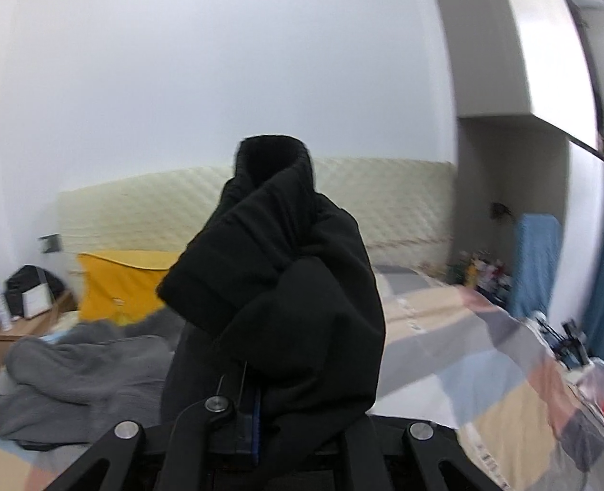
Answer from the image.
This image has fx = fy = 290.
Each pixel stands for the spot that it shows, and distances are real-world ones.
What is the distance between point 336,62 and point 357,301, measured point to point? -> around 49.3 inches
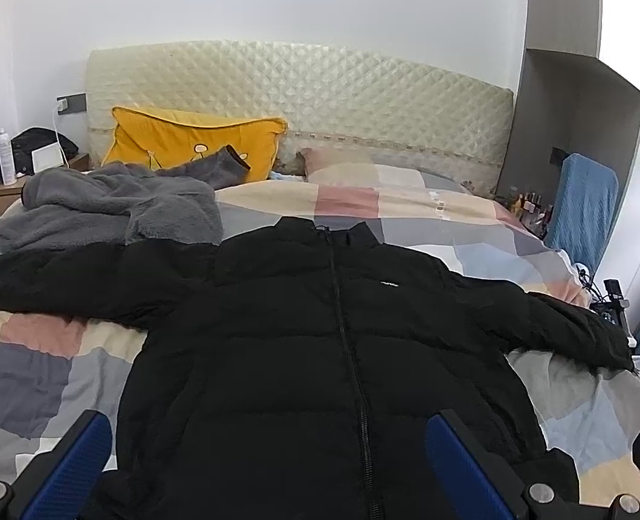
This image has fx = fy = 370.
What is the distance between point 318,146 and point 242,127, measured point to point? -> around 12.3 inches
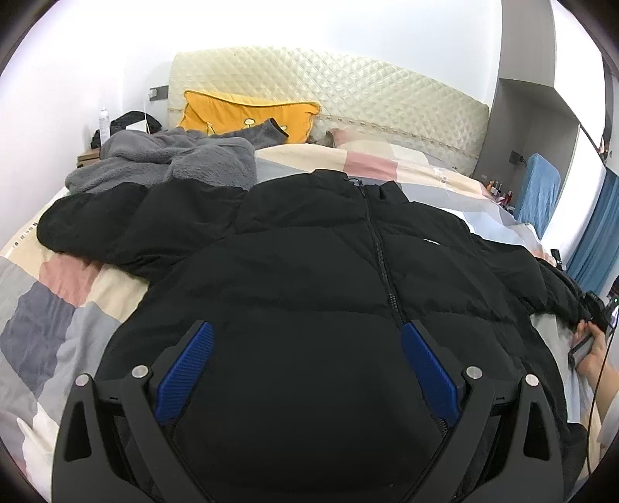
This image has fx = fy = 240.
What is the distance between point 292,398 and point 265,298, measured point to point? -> around 4.3 inches
